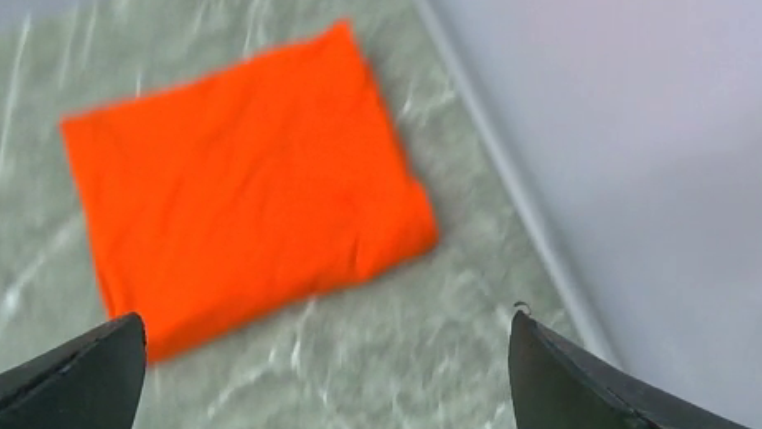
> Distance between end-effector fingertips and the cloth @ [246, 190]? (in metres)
0.320m
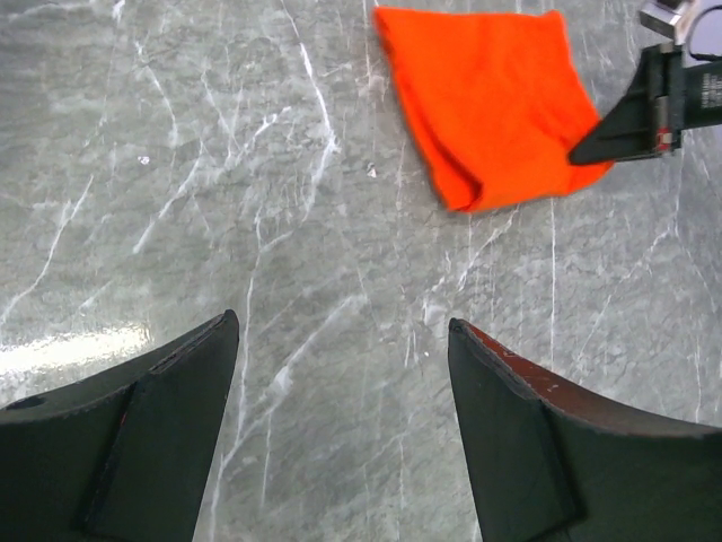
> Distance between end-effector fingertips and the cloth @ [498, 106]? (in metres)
0.367m
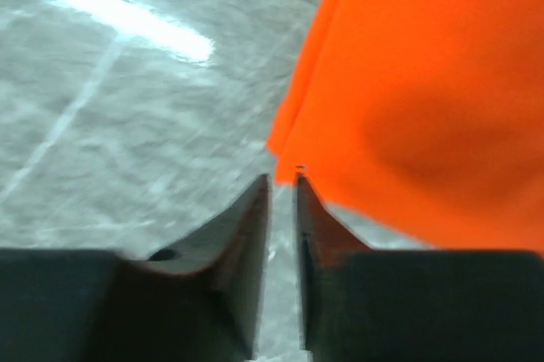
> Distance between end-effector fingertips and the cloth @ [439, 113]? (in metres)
0.080m
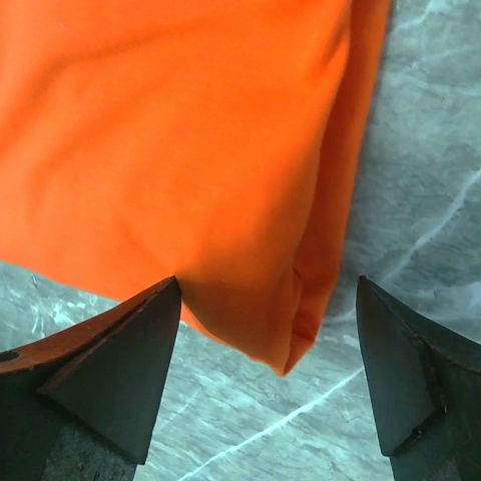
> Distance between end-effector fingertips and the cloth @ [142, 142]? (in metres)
0.072m
